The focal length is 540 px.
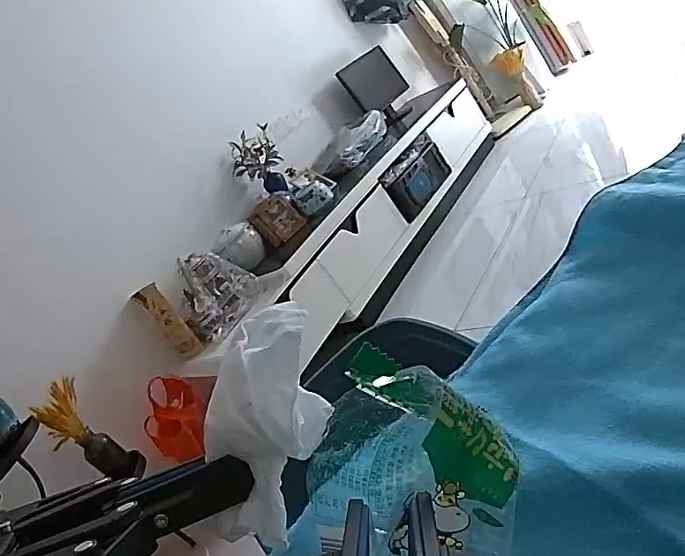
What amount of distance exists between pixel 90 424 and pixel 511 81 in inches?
102.27

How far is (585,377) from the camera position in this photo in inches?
7.03

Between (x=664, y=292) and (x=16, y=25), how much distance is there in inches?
80.61

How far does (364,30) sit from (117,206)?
5.396ft

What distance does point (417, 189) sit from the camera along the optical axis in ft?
6.989

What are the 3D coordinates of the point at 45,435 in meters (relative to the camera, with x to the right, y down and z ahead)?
(-0.837, 0.396, 1.302)

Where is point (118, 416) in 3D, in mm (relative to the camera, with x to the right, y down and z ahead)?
(-680, 388, 1497)

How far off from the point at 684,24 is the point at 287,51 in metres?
2.345

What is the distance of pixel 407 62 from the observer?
9.079 ft

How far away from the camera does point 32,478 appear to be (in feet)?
4.008

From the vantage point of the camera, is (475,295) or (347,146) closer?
(475,295)

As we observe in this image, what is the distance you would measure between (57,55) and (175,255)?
33.74 inches

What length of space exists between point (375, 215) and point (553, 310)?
1.748 m

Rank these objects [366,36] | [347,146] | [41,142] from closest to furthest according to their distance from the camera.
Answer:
[41,142]
[347,146]
[366,36]

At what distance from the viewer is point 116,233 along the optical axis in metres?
1.628

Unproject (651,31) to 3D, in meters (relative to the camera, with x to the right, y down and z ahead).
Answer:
(1.863, -1.671, 2.786)

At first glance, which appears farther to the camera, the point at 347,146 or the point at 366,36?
the point at 366,36

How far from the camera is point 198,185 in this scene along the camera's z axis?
6.075 ft

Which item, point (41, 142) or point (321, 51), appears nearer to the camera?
point (41, 142)

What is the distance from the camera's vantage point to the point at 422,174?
2.166 metres

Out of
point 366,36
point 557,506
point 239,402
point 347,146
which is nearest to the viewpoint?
point 557,506

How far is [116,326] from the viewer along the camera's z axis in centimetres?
156.2

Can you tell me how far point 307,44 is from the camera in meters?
2.342
